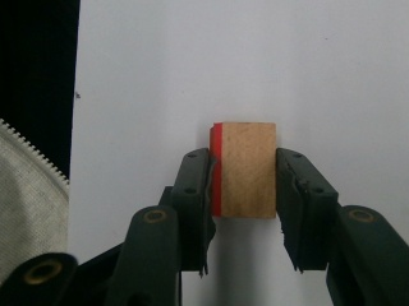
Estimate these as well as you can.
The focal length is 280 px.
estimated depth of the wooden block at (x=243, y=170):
0.087 m
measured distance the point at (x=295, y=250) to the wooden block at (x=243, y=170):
0.028 m
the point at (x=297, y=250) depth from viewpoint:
0.073 m
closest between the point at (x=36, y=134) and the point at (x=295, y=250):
the point at (x=295, y=250)
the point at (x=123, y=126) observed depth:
0.126 m
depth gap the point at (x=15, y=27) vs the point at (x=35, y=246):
0.035 m
